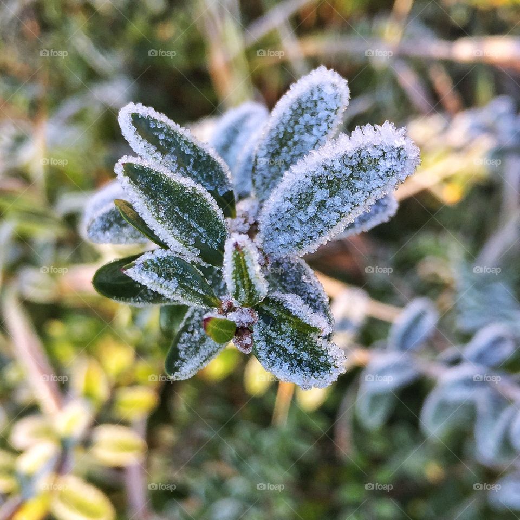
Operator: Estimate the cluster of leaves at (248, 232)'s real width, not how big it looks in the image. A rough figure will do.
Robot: 4 cm.
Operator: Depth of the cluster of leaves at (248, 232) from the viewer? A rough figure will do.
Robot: 8 cm.
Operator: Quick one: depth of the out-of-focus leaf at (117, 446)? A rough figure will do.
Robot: 13 cm.
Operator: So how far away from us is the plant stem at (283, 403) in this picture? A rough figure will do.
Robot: 15 cm.
